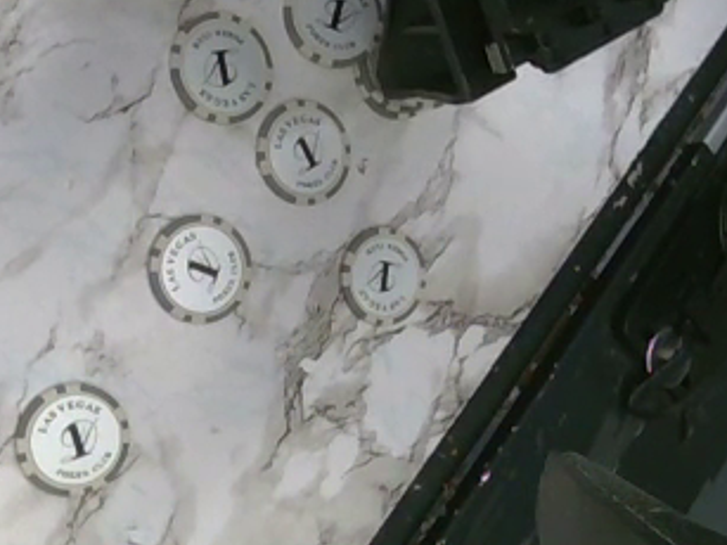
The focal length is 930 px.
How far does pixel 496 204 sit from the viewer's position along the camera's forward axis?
0.417 metres

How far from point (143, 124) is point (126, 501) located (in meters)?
0.136

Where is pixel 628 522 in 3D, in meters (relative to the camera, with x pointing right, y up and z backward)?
(0.032, -0.030, -0.112)

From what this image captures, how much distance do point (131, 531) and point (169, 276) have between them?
95 millimetres

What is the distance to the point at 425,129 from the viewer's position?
39.5 cm

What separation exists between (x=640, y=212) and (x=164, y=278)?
24.6cm

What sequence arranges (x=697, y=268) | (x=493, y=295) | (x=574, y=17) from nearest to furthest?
(x=574, y=17) < (x=493, y=295) < (x=697, y=268)

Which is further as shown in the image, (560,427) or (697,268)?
(697,268)

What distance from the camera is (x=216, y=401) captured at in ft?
1.137

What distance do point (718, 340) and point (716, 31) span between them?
155mm

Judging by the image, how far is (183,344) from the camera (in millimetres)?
339

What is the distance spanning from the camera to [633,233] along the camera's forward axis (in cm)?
46.0

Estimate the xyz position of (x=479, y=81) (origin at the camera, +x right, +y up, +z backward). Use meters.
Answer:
(0.035, 0.058, -0.295)

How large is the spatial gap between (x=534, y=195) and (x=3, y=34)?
9.20 inches

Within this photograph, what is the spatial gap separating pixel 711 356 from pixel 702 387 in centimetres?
1.6

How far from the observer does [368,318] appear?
379mm

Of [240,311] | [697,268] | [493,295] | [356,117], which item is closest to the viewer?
[240,311]

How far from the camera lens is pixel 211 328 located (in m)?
0.345

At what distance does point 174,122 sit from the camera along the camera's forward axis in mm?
338

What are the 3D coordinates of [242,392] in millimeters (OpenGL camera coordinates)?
(-47, -46, -352)

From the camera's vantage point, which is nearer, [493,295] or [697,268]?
[493,295]

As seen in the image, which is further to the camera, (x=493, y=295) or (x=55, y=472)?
(x=493, y=295)

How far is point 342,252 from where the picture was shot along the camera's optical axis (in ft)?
1.231
